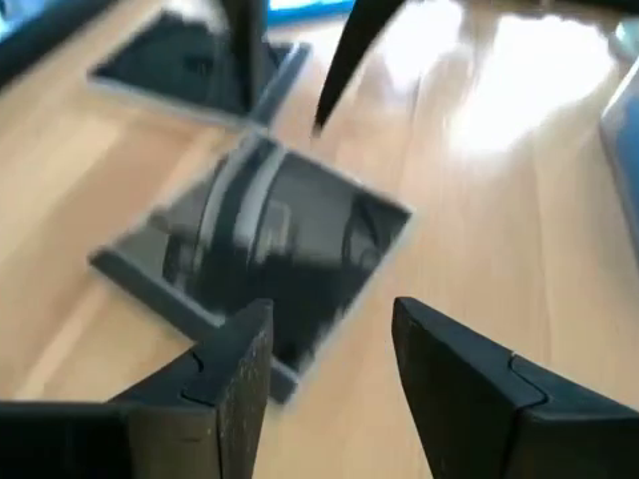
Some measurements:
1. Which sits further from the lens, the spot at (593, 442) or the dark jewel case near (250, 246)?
It's the dark jewel case near (250, 246).
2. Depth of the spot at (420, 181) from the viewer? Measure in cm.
30.2 cm.
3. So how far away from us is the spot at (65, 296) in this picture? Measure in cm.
Around 20.4 cm.
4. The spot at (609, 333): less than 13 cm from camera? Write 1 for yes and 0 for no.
0
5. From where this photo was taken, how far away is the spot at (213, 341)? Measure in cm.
About 7.9 cm.
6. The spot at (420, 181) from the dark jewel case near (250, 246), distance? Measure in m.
0.130 m or so.
